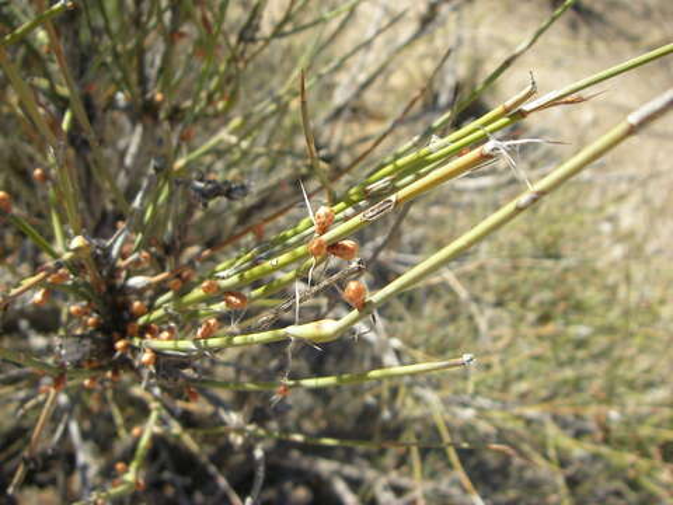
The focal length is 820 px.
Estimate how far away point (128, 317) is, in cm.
24.1
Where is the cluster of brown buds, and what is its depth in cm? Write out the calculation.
Pixel: (337, 251)
Edge pixels: (316, 212), (363, 307)
Size in the image = √((363 - 316)² + (307 - 212)²) = 106 px
Physical size ≈ 2.1 cm
Depth = focal length · physical size / size in the image = 820 · 2.1 / 106 = 16.2 cm
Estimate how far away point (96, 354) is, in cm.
24.2
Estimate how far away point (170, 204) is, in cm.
24.4
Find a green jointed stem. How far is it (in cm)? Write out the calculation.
Pixel: (341, 378)
Edge pixels: (192, 383), (470, 361)
Size in the image = √((470 - 192)² + (383 - 361)²) = 279 px
Physical size ≈ 6.0 cm
Depth = focal length · physical size / size in the image = 820 · 6.0 / 279 = 17.6 cm
